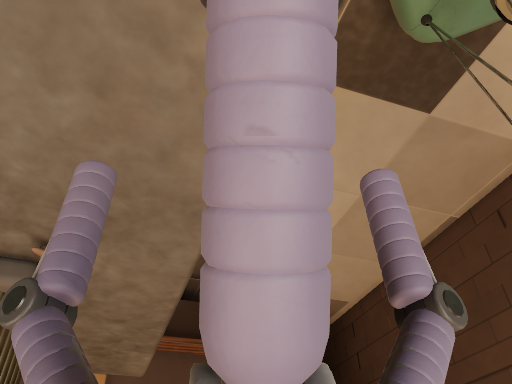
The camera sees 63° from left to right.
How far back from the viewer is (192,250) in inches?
26.90

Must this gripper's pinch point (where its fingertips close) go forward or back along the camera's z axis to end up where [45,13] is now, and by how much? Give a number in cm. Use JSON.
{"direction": "forward", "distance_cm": 24.8}

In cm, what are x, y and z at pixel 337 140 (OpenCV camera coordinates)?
(32.2, -20.3, 166.6)

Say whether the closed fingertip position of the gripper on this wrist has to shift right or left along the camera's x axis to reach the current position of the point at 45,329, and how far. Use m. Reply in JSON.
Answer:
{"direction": "left", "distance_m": 0.048}

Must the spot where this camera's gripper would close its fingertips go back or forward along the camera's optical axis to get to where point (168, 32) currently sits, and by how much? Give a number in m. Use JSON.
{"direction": "forward", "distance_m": 0.264}

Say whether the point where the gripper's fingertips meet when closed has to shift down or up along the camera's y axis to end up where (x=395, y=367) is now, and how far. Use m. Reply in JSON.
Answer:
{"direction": "down", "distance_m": 0.067}

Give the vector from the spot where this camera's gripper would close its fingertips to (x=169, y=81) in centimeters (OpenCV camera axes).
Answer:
(-8.5, -8.9, 30.5)

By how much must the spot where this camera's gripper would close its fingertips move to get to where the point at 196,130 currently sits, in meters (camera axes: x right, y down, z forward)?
(-0.065, -0.046, 0.357)

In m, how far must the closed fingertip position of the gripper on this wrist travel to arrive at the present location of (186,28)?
0.296

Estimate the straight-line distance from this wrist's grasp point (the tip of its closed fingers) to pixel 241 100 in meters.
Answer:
0.091

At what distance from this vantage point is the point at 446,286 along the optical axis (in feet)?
0.405

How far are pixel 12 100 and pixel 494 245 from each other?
194.2 centimetres

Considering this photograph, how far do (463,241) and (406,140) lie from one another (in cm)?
69.0

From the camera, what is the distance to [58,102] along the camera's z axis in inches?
17.77

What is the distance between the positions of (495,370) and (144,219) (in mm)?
1731

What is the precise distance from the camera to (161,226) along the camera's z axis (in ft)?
2.068

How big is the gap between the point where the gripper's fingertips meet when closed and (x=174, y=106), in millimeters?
347

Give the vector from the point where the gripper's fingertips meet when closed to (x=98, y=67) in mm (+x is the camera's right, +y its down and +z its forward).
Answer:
(-153, -99, 291)

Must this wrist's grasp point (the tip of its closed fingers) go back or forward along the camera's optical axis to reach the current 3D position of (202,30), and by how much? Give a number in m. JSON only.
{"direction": "forward", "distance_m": 0.263}

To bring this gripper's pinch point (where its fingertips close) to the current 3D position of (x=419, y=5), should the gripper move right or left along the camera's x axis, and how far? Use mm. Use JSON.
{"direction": "right", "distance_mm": 409}
